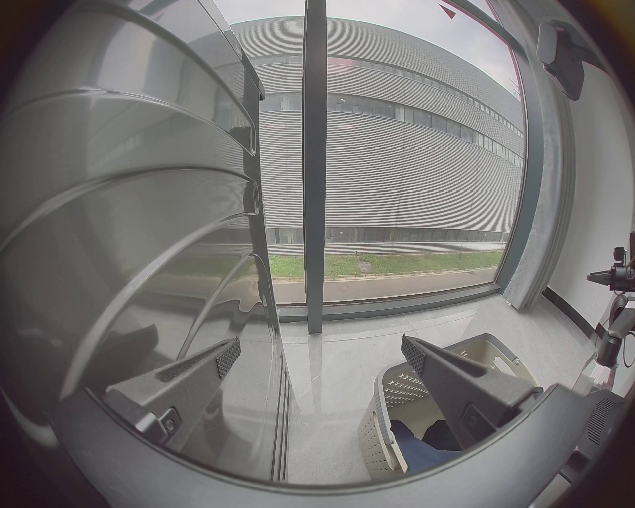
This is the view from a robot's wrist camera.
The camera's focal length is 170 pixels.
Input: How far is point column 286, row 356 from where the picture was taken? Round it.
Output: 26 in
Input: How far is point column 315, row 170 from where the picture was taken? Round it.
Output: 19 in
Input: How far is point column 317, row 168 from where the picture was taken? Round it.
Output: 19 in
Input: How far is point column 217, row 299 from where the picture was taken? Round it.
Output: 5 in
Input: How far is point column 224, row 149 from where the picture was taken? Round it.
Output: 5 in
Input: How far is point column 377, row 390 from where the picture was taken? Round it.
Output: 10 in
